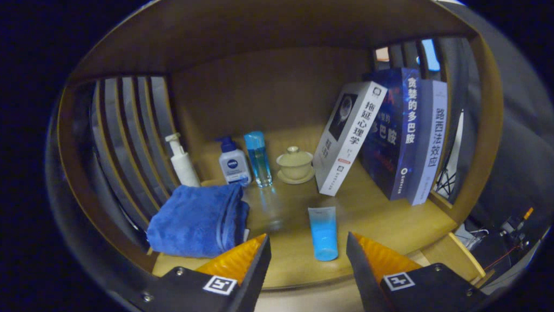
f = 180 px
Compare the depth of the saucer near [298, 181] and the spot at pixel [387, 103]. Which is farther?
the saucer near [298, 181]
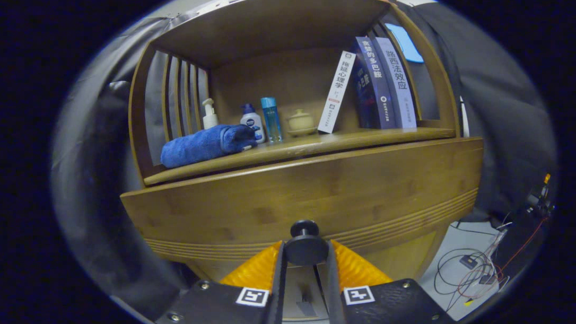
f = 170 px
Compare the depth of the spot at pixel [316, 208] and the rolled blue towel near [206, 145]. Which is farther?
the rolled blue towel near [206, 145]
